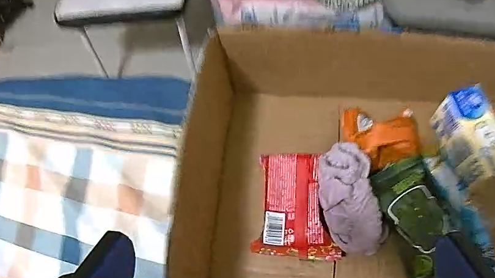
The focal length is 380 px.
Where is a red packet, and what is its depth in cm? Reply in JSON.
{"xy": [289, 204], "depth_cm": 35.1}
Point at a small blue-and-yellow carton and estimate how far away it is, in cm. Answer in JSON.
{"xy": [472, 130], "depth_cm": 33.6}
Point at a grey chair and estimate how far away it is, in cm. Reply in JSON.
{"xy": [442, 3], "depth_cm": 94.8}
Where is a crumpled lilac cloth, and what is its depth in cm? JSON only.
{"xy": [350, 198], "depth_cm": 31.3}
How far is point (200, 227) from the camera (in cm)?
33.0
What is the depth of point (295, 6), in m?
1.044
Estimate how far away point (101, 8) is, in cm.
96.6
